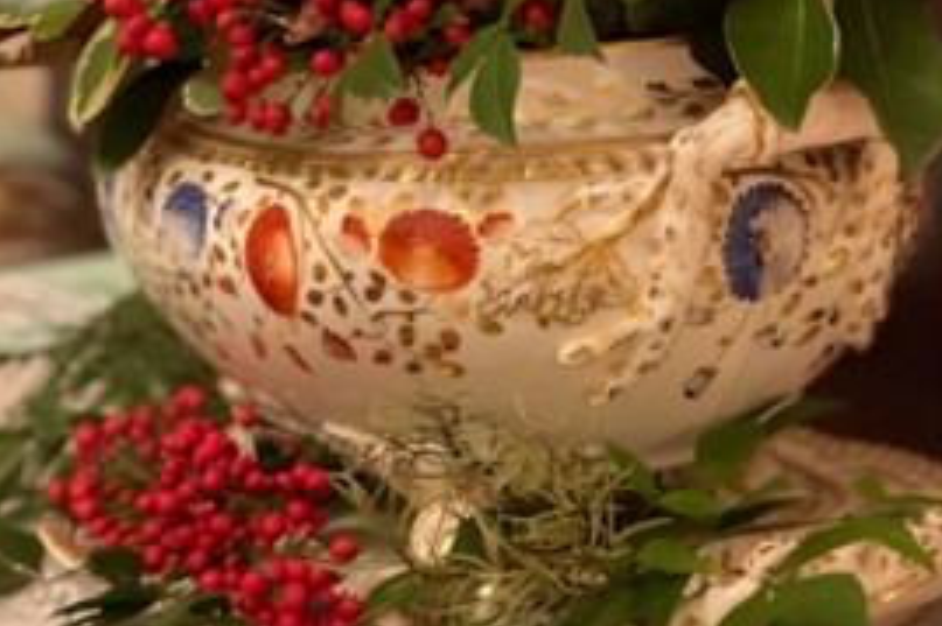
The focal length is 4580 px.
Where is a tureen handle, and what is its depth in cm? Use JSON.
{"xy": [702, 208], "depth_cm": 108.2}
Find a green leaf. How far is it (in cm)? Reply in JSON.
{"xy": [894, 57], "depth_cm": 108.6}
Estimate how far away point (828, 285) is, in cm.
112.0
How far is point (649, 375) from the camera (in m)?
1.106
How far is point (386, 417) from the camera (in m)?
1.126
